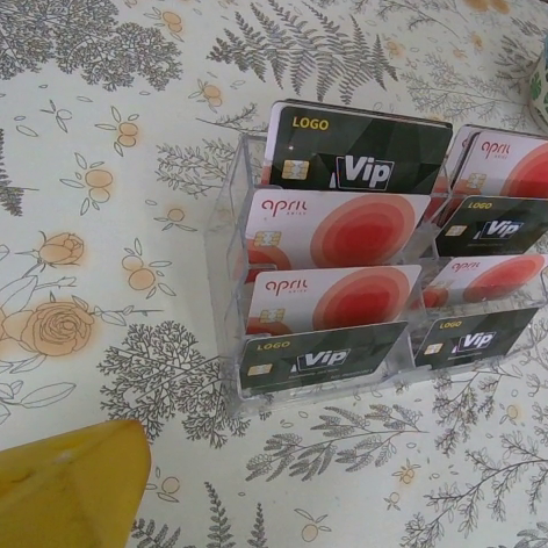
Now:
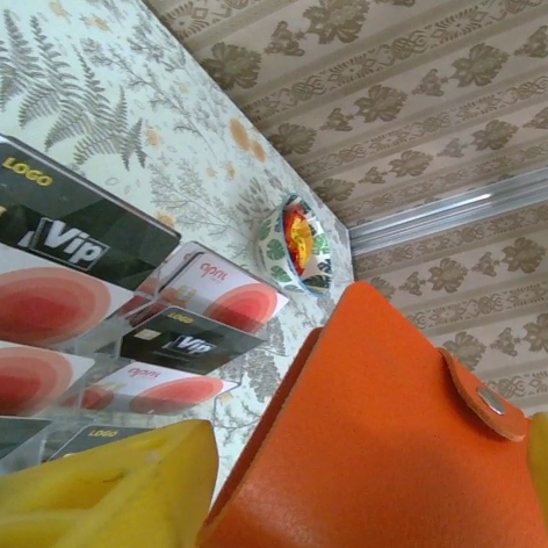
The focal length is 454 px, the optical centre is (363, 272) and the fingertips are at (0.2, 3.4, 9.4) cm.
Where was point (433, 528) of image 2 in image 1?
out of view
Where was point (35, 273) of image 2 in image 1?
[350, 206]
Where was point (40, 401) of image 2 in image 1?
[394, 307]
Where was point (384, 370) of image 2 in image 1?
out of view
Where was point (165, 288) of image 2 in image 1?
[456, 182]
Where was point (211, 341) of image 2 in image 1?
[518, 219]
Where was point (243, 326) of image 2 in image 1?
[546, 194]
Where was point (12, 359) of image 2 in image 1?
[362, 280]
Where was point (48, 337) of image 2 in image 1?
[379, 255]
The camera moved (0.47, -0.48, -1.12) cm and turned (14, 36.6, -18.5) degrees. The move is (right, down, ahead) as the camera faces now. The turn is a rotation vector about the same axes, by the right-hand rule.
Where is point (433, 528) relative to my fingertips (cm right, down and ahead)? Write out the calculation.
In image 1: out of view, so can't triangulate
Depth by eye ≈ 8.4 cm
Right of the camera = (x − centre x) × depth / focal length = (433 − 363) × 8.4 / 454 = 1.3 cm
Down from the camera = (y − centre y) × depth / focal length = (528 − 272) × 8.4 / 454 = 4.7 cm
Offset = (right, down, depth) − fingertips = (1.3, 4.7, 8.4) − (0.2, 3.4, 9.4) = (1.1, 1.3, -1.0) cm
Between the fingers? yes
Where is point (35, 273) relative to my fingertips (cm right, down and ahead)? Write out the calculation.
In image 1: (350, 206)
Lens distortion: too large to triangulate
Depth by eye ≈ 17.1 cm
Right of the camera ≈ -12.6 cm
Down from the camera ≈ 0.0 cm
Offset = (right, down, depth) − fingertips = (-12.6, 0.0, 17.1) − (0.2, 3.4, 9.4) = (-12.8, -3.4, 7.7) cm
Between the fingers? no
